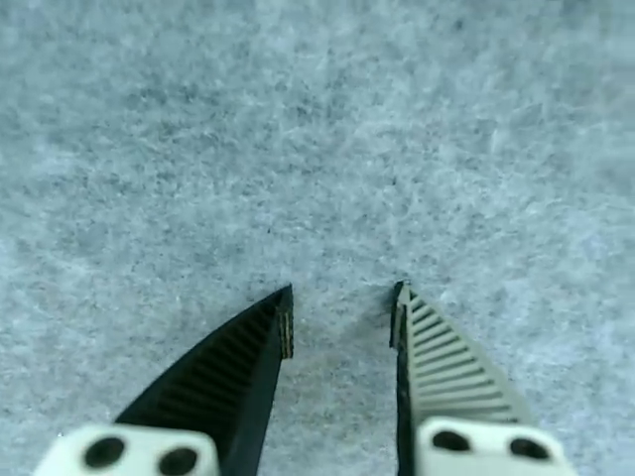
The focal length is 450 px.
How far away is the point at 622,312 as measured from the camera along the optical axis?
0.468 feet

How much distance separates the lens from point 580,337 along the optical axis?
0.480 ft

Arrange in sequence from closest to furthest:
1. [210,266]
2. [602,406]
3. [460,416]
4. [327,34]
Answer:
1. [460,416]
2. [327,34]
3. [210,266]
4. [602,406]

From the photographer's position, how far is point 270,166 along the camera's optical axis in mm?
123

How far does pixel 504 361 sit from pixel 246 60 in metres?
0.12

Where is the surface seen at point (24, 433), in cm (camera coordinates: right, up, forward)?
(-10.5, -7.0, 16.0)

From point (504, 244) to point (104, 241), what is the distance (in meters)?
0.12

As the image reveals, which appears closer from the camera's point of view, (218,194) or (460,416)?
(460,416)

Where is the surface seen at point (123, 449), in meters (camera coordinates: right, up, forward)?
(-0.031, -0.034, 0.073)

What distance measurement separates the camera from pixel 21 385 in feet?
0.50

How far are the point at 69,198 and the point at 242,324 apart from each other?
0.06m

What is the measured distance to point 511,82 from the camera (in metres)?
0.12

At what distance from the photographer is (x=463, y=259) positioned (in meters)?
0.13

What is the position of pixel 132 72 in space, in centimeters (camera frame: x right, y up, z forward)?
(-4.7, 4.2, 11.3)

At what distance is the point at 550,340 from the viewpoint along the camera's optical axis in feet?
0.48

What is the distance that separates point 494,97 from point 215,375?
0.10 metres

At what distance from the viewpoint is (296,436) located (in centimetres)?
16.5

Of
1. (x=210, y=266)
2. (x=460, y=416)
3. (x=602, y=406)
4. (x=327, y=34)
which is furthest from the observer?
(x=602, y=406)

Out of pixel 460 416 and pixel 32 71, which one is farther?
pixel 32 71

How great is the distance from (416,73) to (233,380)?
8.6cm

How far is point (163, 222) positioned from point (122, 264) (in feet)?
0.06

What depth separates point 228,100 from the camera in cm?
11.6

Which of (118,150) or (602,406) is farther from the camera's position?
(602,406)
